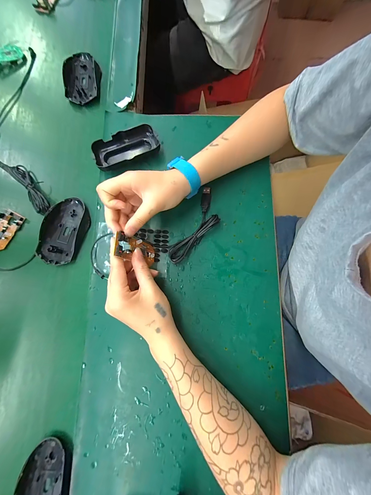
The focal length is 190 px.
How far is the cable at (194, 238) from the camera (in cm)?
31.1
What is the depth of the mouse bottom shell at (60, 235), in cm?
31.9
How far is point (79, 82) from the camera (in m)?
0.361
